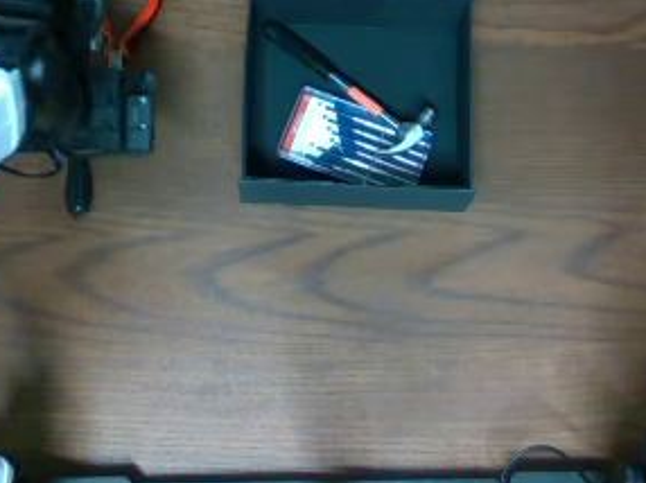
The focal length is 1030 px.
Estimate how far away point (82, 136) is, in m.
0.775
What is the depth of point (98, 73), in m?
0.784
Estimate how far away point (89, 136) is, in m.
0.775
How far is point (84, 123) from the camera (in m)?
0.770
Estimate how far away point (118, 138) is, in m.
0.773
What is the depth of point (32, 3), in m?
0.668
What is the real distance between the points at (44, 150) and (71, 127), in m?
0.040
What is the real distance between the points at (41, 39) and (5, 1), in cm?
6.3
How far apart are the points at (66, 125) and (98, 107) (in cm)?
4.4
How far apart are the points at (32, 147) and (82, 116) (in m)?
0.050
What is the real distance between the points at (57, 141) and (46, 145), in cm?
1.9
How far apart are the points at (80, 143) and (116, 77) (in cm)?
5.6
